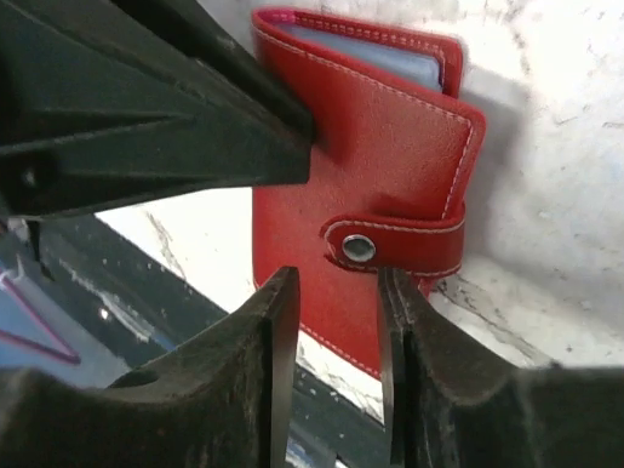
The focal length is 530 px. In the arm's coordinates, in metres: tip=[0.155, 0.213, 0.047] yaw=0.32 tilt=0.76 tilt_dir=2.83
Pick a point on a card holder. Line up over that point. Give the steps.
Card holder: at (372, 217)
Spot straight below the gripper: (362, 261)
Gap right in the image: about 0.002 m
Gap up in the image: about 0.014 m
Image right, in the arm's axes = (cos(yaw), sin(yaw)) = (cos(0.32), sin(0.32)) = (0.949, 0.315)
Image up, in the arm's axes = (-sin(yaw), cos(yaw)) = (-0.315, 0.949)
Move = gap right * image right + gap up * image up = 0.002 * (0.949, 0.315) + 0.014 * (-0.315, 0.949) = (-0.003, 0.014) m
New position = tip + move = (0.155, 0.213) + (-0.003, 0.014) = (0.152, 0.227) m
Distance to move = sqrt((-0.003)^2 + 0.014^2) = 0.014 m
Already lined up (within 0.02 m)? 0.014 < 0.02, so yes
